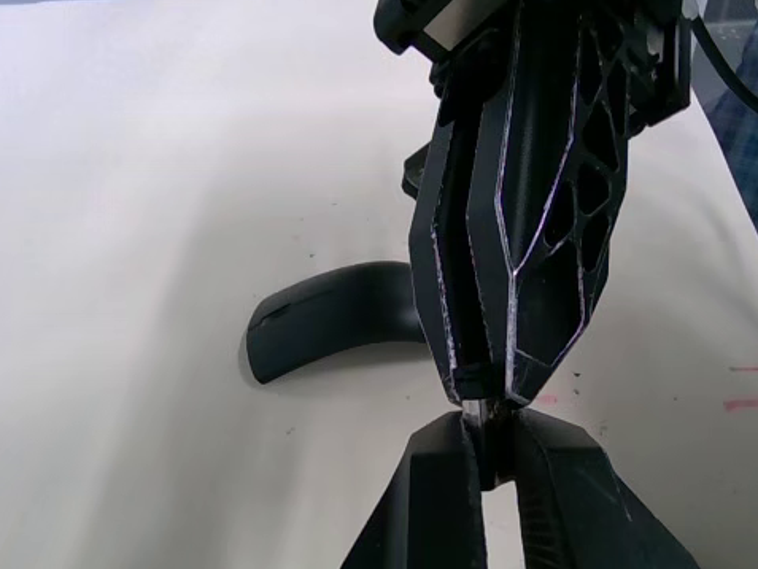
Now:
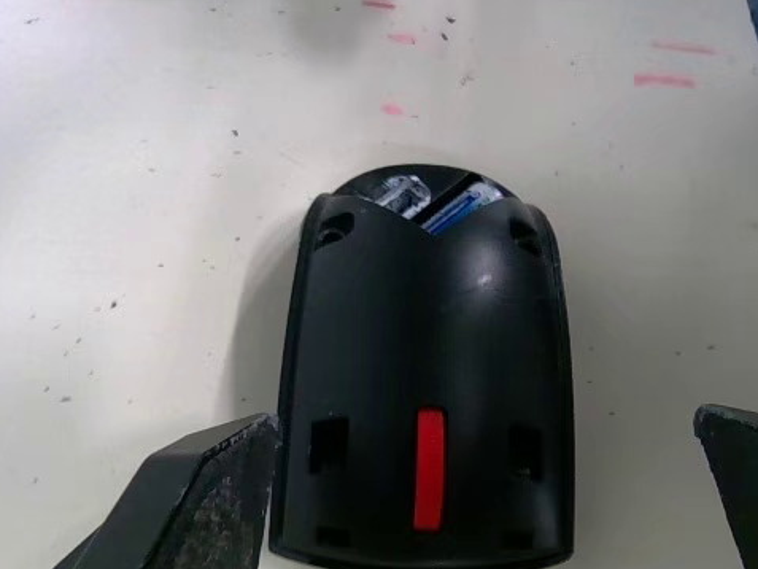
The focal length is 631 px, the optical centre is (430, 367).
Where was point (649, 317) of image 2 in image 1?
out of view
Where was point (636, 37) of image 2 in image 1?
[716, 364]
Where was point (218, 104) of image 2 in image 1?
hidden
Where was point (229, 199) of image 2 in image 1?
hidden
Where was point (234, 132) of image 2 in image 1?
hidden
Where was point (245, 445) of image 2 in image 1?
on the gripper
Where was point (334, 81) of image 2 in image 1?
hidden
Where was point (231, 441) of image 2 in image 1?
on the gripper
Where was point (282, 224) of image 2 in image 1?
out of view
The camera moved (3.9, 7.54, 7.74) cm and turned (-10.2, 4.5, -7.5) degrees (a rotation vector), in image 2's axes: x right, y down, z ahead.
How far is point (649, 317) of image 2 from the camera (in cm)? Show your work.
Match in image 1: out of view, so can't triangulate
Depth by eye ~ 15.5 cm
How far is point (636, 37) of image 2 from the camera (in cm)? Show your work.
Match in image 1: (716, 364)
Lens distortion: small
Without the rotation = (716, 364) rotated by (10.2, -4.5, 7.5) degrees = (666, 286)
Shift in y = 286 - 37 = 249 px
Pixels from centre = 286 - 367 = -81 px
Depth = (focal length * move down - pixels from centre * move ahead) / shift = (631 * 7.54 - (-81) * 7.74) / 249 = (4757.74 - (-626.94)) / 249 = 5384.68 / 249 = 21.6 cm
